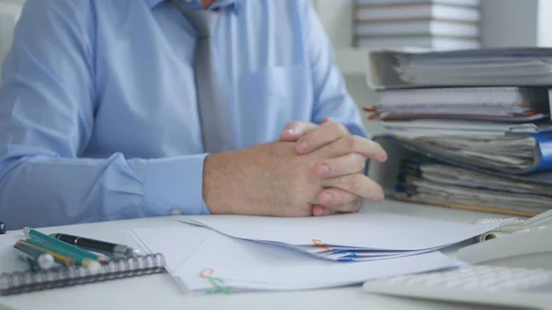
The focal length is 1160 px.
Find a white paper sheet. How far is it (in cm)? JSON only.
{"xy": [270, 263], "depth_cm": 106.4}
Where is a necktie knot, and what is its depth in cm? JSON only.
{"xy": [201, 21], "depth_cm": 169.2}
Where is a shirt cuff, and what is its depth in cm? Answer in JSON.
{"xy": [175, 186], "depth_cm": 143.1}
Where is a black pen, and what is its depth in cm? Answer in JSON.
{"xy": [97, 245], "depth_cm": 106.7}
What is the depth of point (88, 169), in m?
1.46
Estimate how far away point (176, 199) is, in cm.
142.3
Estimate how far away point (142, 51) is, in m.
1.66
